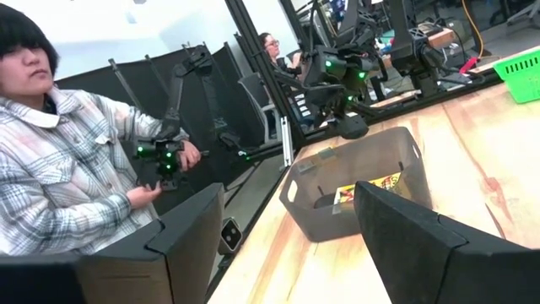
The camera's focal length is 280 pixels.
Relative to the hand, does the box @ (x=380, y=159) fall on the left or right? -> right
How far ahead of your fingertips is the box, counting only the way the gripper faces in mm? -> 311
